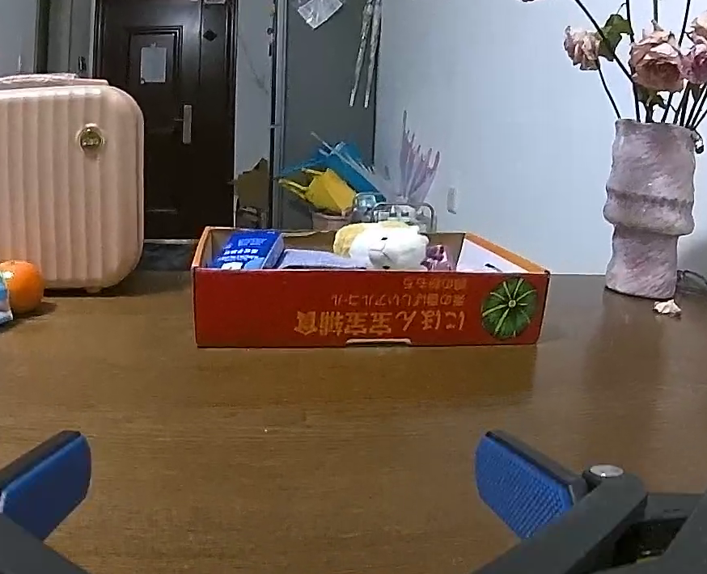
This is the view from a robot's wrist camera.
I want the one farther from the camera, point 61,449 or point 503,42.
point 503,42
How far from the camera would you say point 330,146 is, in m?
3.05
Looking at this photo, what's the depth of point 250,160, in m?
4.88
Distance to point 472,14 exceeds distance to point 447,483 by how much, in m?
1.56
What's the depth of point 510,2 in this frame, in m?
1.61
